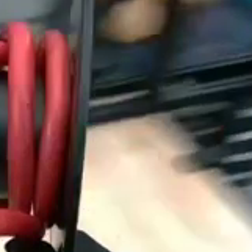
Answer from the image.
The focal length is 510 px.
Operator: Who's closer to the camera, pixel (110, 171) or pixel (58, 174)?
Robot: pixel (58, 174)
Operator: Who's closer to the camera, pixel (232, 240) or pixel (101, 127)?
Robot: pixel (232, 240)
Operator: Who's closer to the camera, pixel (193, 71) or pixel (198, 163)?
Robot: pixel (198, 163)
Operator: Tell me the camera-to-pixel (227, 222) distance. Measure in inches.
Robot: 22.3 inches
